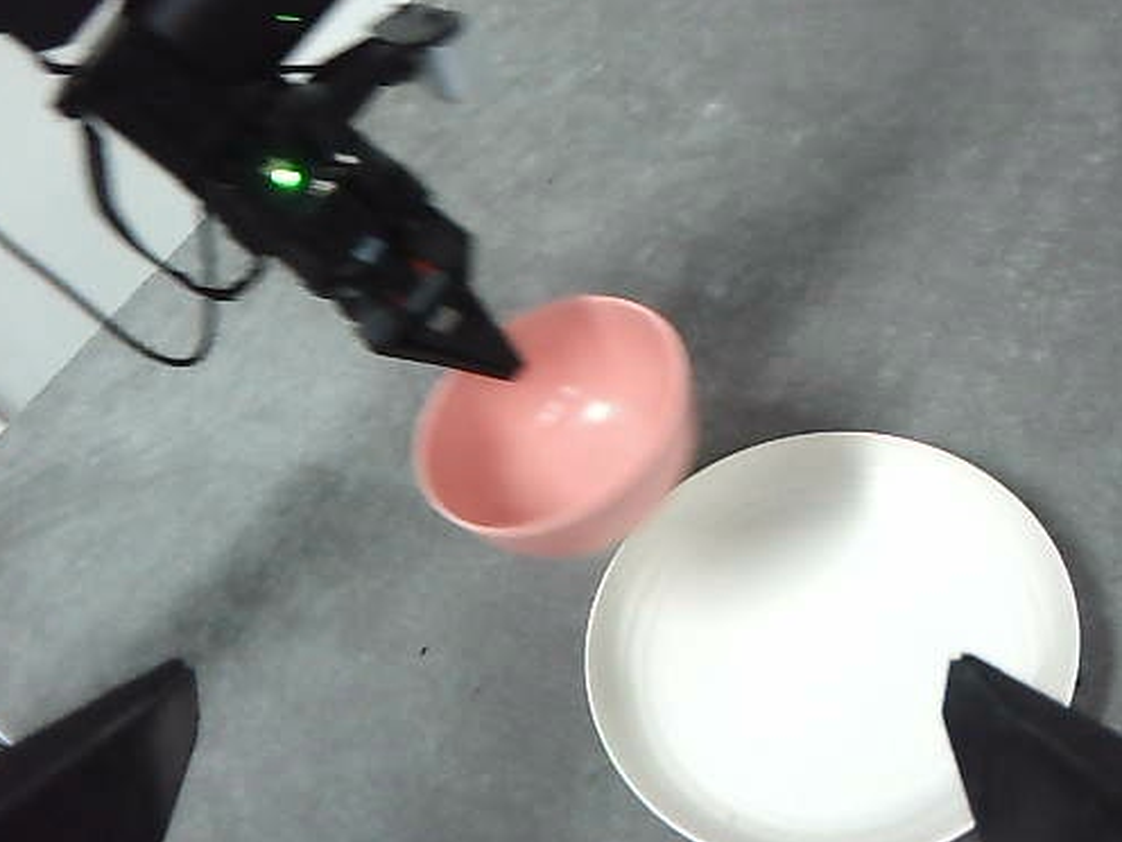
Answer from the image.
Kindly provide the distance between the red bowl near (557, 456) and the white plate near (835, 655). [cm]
The distance is about 15.9cm.
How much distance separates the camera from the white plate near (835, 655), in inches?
Maybe 17.2in.
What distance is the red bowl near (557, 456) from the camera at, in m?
I'd say 0.497m.
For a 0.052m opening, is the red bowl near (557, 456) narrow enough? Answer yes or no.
No.
